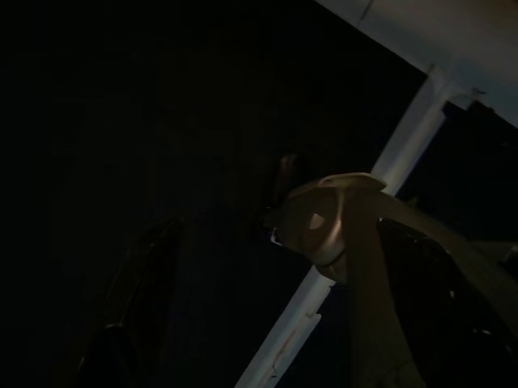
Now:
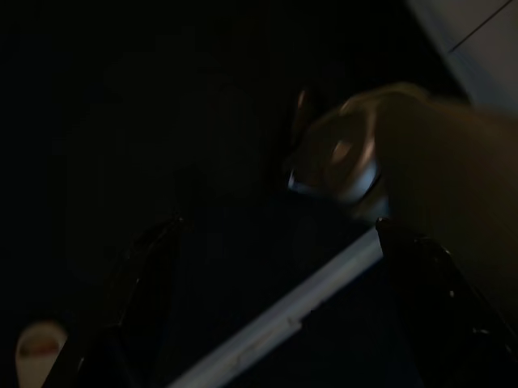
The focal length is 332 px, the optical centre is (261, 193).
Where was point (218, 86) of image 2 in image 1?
[187, 122]
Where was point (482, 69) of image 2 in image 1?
[424, 30]
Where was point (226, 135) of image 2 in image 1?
[207, 161]
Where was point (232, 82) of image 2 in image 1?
[199, 114]
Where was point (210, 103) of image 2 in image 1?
[185, 137]
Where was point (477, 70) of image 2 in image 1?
[420, 33]
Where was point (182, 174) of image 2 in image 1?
[179, 206]
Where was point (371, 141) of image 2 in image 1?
moved
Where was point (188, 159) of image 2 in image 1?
[181, 192]
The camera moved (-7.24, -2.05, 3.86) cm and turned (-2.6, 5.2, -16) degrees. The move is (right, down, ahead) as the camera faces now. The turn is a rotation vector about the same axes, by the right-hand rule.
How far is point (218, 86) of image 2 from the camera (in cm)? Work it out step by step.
Same point in image 1: (187, 122)
Lens distortion: small
Corrected for the turn = (187, 122) rotated by (2.6, -5.2, 16) degrees = (180, 82)
Shift in x = 180 - 218 = -38 px
Pixels from centre = 180 - 261 = -81 px
Depth = (focal length · move right - pixels from centre · move ahead) / shift = (332 · (-7.24) - (-81) · 3.86) / (-38) = (-2403.68 - (-312.66)) / (-38) = -2091.02 / (-38) = 55.0 cm
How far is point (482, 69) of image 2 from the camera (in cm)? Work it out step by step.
Same point in image 1: (424, 30)
Lens distortion: small
Corrected for the turn = (424, 30) rotated by (2.6, -5.2, 16) degrees = (430, 65)
Shift in x = 430 - 482 = -52 px
Pixels from centre = 430 - 261 = 169 px
Depth = (focal length · move right - pixels from centre · move ahead) / shift = (332 · (-7.24) - 169 · 3.86) / (-52) = (-2403.68 - 652.34) / (-52) = -3056.02 / (-52) = 58.8 cm
